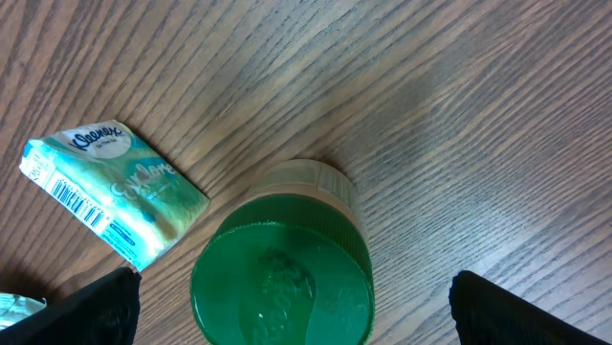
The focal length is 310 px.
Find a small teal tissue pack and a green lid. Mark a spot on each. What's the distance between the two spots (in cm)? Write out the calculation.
Small teal tissue pack: pixel (116, 187), depth ≈ 14.5 cm
Green lid: pixel (278, 282), depth ≈ 10.1 cm
Difference in the image plane ≈ 8.5 cm
Depth difference = 14.5 - 10.1 = 4.4 cm
Total distance = √(difference in the image plane² + depth difference²) = √(8.5² + 4.4²) = 9.6 cm
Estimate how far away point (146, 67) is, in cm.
17.4
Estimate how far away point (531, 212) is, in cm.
17.1
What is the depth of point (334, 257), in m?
0.096
